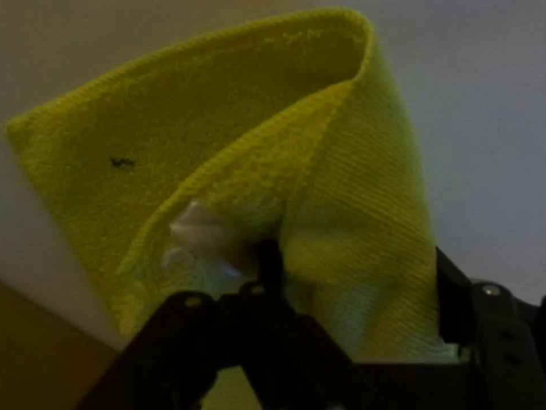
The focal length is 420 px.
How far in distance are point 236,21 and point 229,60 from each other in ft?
0.051

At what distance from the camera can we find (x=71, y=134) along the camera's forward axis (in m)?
0.172

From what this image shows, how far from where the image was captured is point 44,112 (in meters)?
0.173

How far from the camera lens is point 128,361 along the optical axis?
0.303ft

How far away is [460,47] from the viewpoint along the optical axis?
149 millimetres

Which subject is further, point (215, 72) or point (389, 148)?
point (215, 72)

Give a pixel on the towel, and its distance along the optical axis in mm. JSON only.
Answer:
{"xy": [372, 171], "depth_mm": 135}

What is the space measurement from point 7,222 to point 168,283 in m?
0.097

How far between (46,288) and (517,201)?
0.221m

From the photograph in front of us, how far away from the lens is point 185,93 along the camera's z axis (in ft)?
0.533

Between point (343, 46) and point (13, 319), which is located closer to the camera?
point (343, 46)

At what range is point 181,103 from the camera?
0.164 metres

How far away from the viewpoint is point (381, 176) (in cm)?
13.6

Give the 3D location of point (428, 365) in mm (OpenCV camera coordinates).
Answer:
(36, 37, 95)

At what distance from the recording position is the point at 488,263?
0.174 metres

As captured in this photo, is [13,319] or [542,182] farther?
[13,319]

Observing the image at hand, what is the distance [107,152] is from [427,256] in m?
0.132

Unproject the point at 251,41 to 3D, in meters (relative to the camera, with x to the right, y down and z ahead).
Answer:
(-0.008, -0.059, 0.151)
